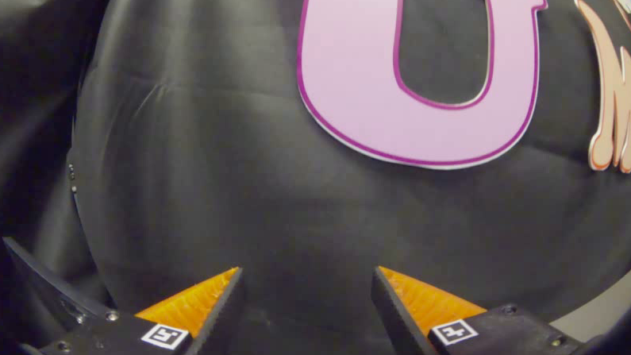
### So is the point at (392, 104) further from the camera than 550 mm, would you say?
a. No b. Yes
a

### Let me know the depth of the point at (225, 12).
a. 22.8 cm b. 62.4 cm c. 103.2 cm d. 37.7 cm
a

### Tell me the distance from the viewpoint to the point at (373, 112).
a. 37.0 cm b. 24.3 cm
b

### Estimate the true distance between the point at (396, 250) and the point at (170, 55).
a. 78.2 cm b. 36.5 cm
b

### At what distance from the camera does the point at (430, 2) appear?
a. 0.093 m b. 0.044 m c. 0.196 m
c

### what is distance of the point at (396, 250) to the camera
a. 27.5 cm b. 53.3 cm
a

